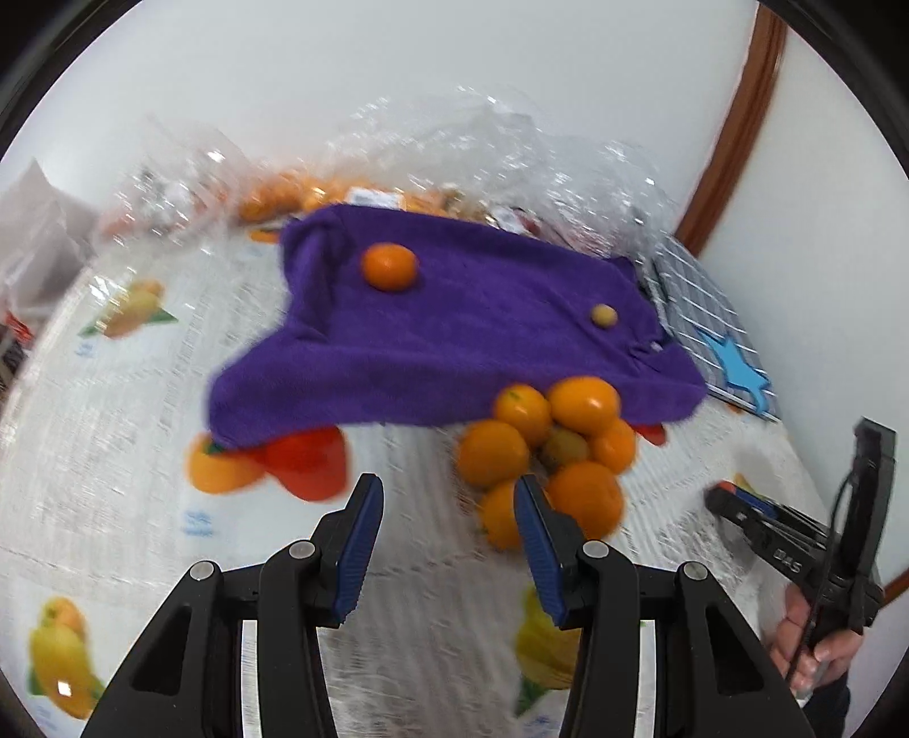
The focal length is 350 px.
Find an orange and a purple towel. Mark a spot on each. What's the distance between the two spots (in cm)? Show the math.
Orange: at (585, 403), depth ~ 17.6 cm
Purple towel: at (497, 311), depth ~ 28.0 cm
Difference in the image plane ~ 8.0 cm
Depth difference = 28.0 - 17.6 = 10.4 cm
Distance = sqrt(difference in the image plane**2 + depth difference**2) = sqrt(8.0**2 + 10.4**2) = 13.1 cm
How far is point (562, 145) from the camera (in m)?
0.334
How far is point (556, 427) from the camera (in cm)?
18.8
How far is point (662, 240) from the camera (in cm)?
36.3
